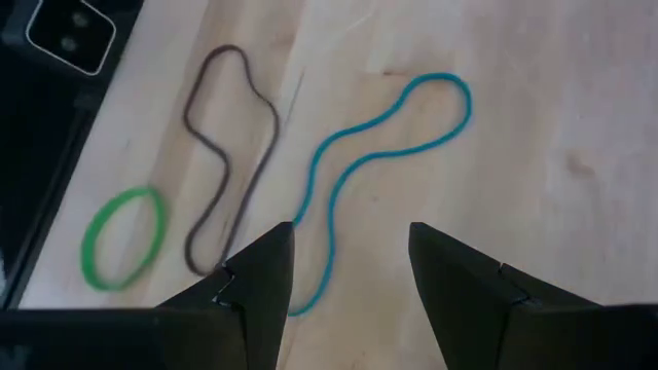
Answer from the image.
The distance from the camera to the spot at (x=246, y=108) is 19.2 centimeters.
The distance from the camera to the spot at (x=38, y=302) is 20.6 centimeters.
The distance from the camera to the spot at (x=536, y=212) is 13.1 centimeters.
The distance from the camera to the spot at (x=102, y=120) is 23.1 centimeters.
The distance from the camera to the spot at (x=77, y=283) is 19.9 centimeters.
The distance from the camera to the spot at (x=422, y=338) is 13.2 centimeters.
